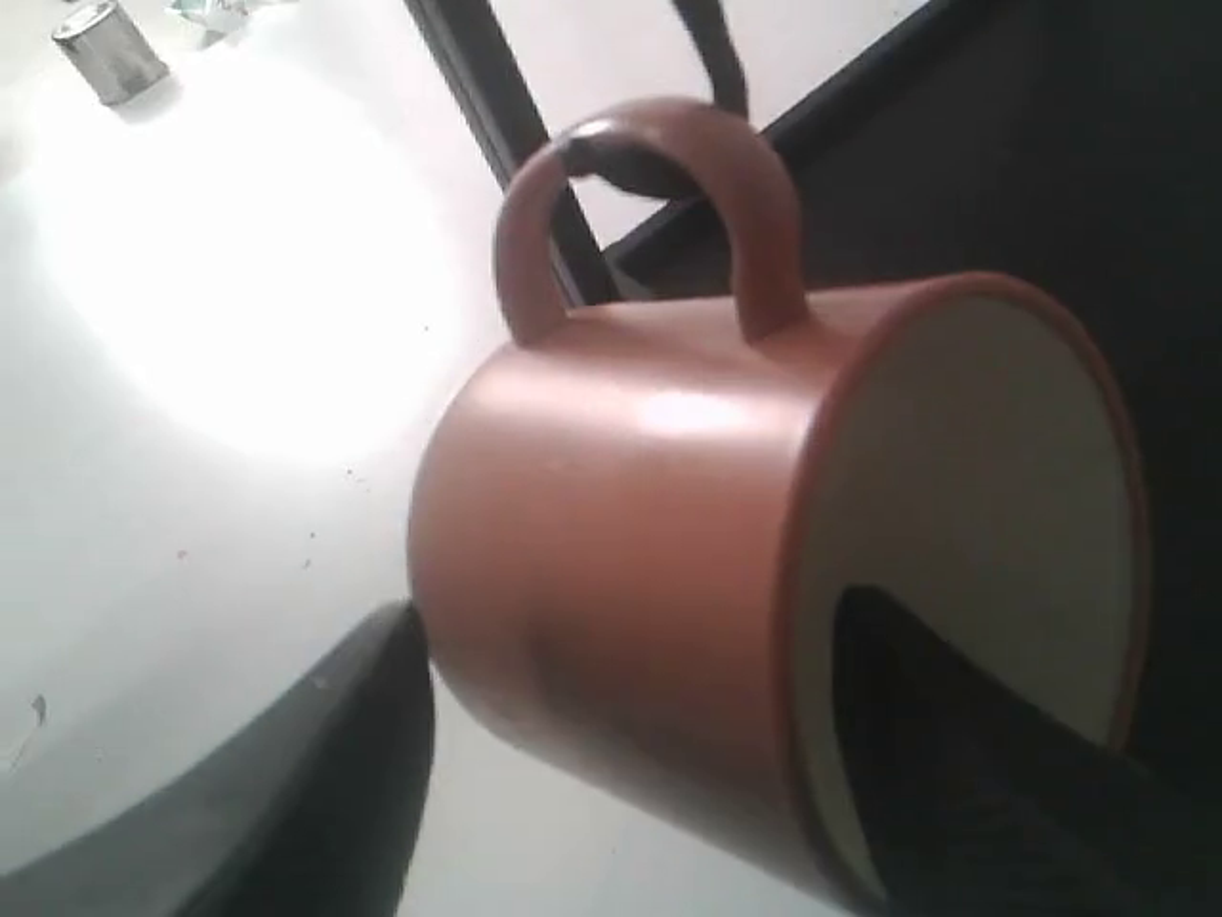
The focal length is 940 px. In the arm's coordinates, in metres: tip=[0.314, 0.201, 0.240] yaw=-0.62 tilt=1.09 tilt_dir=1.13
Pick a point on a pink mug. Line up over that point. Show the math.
Pink mug: at (611, 554)
Spot straight below the gripper: (620, 682)
Error right in the picture ≈ 0.003 m
Error up in the picture ≈ 0.010 m
Picture right, in the arm's axes = (cos(yaw), sin(yaw)) = (cos(-0.62), sin(-0.62)) = (0.814, -0.581)
Picture up, in the arm's axes = (-sin(yaw), cos(yaw)) = (0.581, 0.814)
Move = error right × picture right + error up × picture up = 0.003 × (0.814, -0.581) + 0.010 × (0.581, 0.814) = (0.008, 0.006) m
New position = tip + move = (0.314, 0.201) + (0.008, 0.006) = (0.322, 0.207) m
Distance to move = √(0.008² + 0.006²) = 0.010 m
Lined up to begin with (within 0.02 m)? 0.010 < 0.02, so yes
